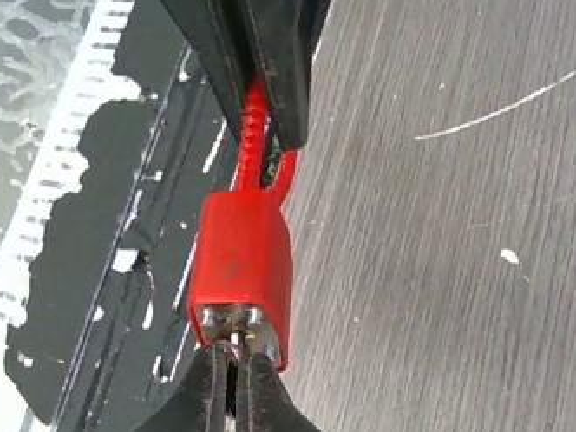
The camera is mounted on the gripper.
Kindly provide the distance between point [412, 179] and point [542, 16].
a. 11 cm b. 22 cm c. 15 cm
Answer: a.
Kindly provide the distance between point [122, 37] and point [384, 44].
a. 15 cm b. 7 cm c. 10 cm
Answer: a.
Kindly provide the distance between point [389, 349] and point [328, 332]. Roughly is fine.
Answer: 3 cm
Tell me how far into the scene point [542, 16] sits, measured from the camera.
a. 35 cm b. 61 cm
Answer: a.
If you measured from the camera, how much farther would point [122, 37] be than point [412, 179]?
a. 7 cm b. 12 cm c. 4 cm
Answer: a.
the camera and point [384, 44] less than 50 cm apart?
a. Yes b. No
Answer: a.
